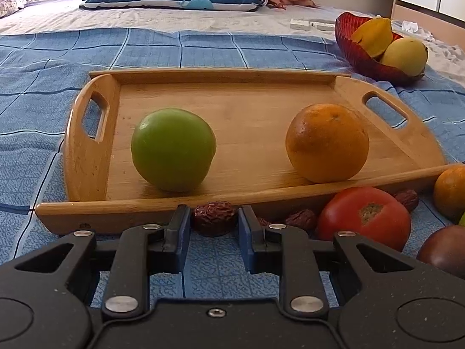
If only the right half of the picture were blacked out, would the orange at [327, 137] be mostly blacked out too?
Yes
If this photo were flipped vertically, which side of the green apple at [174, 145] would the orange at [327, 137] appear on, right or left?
Right
